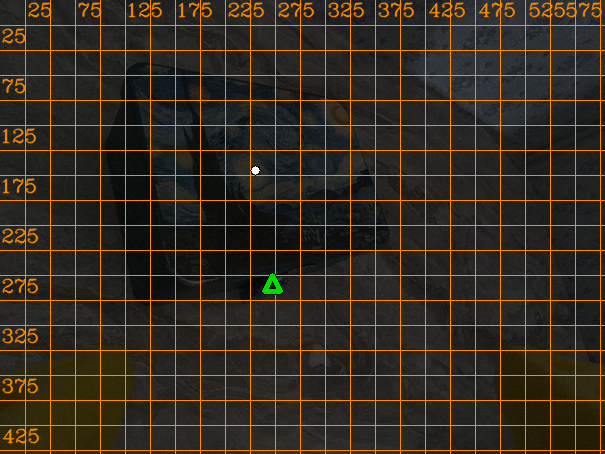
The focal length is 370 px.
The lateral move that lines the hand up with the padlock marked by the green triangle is 23 mm left.
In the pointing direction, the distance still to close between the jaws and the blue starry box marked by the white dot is 149 mm.
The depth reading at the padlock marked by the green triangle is 251 mm.
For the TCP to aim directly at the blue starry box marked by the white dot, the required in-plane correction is 32 mm left and 3 mm up.
